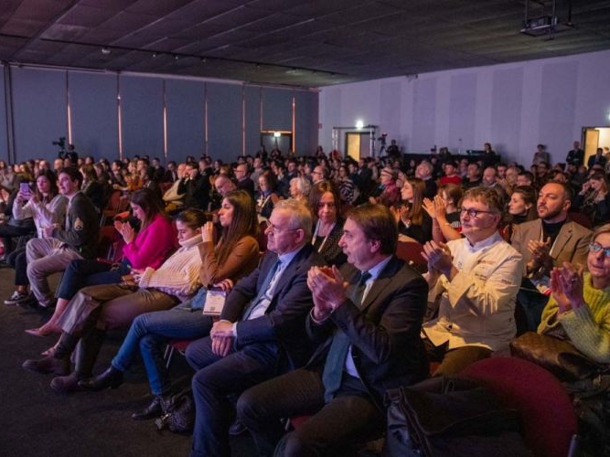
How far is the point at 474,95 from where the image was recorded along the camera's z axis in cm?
1512

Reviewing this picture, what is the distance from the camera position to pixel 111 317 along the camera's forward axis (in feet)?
10.9

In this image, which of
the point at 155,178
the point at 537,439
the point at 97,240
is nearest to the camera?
the point at 537,439

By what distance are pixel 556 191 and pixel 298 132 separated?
1780 cm

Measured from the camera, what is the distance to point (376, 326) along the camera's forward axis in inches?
75.1

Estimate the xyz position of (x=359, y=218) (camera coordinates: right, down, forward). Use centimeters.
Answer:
(22, -4, 211)

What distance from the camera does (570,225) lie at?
347 centimetres

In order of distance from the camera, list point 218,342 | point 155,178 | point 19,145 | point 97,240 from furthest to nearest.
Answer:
point 19,145
point 155,178
point 97,240
point 218,342

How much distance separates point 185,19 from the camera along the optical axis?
9.24 meters

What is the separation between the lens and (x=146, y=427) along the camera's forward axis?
9.48 ft

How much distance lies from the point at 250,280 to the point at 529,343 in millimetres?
1478

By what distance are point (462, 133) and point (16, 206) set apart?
42.0 ft

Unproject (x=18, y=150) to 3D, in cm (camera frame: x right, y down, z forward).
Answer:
(-841, -230, 1491)

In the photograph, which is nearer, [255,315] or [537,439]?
[537,439]

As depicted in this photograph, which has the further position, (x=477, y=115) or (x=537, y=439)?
(x=477, y=115)

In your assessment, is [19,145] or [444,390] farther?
[19,145]

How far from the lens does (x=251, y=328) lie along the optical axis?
2.45m

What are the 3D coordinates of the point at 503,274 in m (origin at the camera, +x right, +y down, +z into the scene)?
(0.93, 0.22, 2.44)

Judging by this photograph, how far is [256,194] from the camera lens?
909cm

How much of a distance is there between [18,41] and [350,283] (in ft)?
39.4

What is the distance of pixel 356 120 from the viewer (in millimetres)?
18933

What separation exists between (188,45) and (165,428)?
34.4ft

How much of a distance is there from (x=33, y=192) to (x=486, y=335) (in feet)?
15.6
